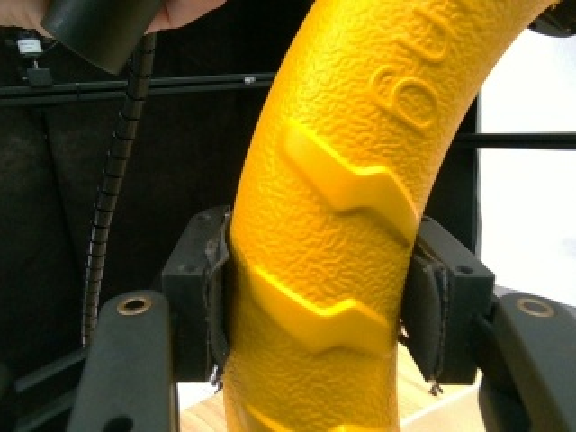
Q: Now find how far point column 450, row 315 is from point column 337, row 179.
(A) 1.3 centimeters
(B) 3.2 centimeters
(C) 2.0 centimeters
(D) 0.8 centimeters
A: B
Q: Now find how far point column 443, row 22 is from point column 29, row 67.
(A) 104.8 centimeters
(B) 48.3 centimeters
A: A
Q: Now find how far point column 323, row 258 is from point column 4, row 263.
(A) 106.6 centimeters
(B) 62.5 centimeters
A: A
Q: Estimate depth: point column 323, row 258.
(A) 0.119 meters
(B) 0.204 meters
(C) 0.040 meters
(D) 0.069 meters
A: D
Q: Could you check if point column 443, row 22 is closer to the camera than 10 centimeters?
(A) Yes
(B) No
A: A
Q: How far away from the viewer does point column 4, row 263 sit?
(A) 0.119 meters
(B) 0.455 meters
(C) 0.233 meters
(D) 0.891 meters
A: D
